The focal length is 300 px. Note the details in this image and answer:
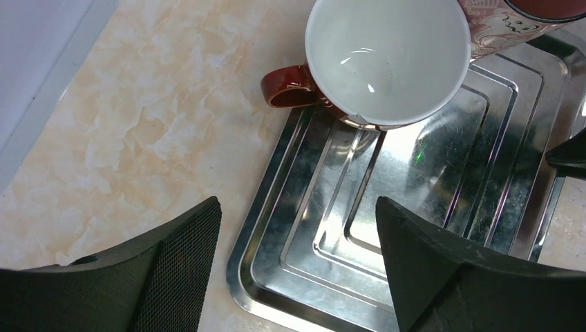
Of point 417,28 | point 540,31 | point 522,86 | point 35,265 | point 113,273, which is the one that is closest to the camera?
point 113,273

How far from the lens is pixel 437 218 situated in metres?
0.275

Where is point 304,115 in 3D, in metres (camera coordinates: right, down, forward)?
(0.006, -0.046, 0.273)

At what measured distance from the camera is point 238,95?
0.893 feet

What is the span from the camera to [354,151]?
27.5 centimetres

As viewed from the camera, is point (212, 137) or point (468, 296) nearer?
point (468, 296)

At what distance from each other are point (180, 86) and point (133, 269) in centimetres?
23.2

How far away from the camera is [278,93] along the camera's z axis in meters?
0.206

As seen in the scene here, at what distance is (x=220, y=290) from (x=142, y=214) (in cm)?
9.5

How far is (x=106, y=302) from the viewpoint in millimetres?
59

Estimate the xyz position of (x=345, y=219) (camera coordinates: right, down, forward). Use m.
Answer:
(0.043, 0.048, 0.270)

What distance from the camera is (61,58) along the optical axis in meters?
0.263

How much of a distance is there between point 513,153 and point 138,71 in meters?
0.360

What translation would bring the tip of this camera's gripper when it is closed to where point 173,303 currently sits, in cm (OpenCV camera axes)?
(-3.9, 2.4, -5.7)

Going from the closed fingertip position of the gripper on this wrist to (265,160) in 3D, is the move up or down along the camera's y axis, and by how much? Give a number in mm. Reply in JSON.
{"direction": "up", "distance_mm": 25}

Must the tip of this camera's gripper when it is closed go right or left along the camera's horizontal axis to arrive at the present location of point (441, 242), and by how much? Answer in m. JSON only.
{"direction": "right", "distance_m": 0.043}

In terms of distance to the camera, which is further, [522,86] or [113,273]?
[522,86]

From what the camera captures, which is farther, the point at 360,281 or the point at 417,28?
the point at 360,281

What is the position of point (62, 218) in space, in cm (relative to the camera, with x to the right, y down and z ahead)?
(-20.3, 4.6, 25.5)

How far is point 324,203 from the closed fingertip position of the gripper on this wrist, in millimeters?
124

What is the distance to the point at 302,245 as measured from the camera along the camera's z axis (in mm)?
266

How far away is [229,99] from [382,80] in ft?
0.444

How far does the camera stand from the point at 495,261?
72 millimetres

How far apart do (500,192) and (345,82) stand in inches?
7.17

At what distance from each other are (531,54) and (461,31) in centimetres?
15.9

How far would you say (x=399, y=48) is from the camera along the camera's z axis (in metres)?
0.232

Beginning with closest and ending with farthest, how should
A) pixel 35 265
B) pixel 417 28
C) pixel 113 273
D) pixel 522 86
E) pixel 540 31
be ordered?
1. pixel 113 273
2. pixel 540 31
3. pixel 417 28
4. pixel 35 265
5. pixel 522 86
